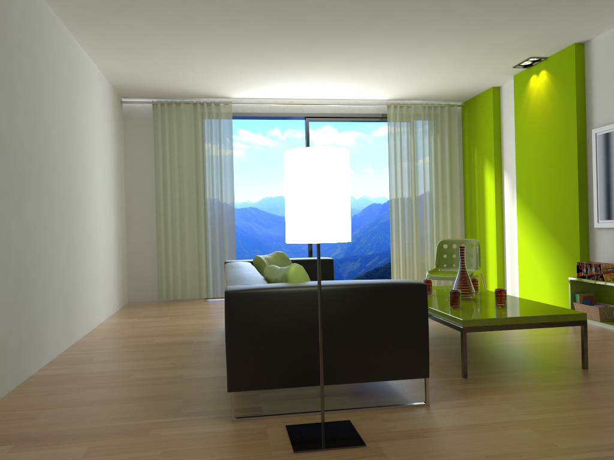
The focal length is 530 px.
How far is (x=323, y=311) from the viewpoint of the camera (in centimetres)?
257

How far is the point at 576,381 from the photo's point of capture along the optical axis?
3.01 m

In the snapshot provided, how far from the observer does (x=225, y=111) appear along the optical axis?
22.9ft

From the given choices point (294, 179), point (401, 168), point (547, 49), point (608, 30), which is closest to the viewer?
point (294, 179)

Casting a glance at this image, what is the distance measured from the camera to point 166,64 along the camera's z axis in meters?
5.50

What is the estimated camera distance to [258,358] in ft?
8.27

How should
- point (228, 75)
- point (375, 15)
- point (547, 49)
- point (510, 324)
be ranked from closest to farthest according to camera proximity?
point (510, 324) → point (375, 15) → point (547, 49) → point (228, 75)

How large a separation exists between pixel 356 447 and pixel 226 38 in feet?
12.4

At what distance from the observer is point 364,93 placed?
6870 millimetres

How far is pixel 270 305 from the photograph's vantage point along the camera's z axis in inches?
99.6

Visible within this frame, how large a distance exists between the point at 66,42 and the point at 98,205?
1.63 meters

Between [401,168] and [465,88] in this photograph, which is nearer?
[465,88]

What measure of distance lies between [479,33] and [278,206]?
29.5ft

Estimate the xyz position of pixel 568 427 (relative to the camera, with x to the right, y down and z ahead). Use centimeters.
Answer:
(115, 87, 234)

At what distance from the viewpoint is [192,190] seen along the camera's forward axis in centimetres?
690

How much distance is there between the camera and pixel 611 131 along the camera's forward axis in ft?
15.7

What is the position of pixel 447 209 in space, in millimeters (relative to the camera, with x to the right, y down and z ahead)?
(1962, -290, 7452)

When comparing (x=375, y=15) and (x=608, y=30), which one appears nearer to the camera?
(x=375, y=15)

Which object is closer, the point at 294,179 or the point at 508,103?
the point at 294,179

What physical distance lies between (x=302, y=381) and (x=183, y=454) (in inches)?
25.6

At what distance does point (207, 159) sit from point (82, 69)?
222 centimetres

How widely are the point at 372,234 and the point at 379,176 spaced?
1.48m

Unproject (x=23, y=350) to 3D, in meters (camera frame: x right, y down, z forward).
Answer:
(-1.77, 0.75, 3.31)
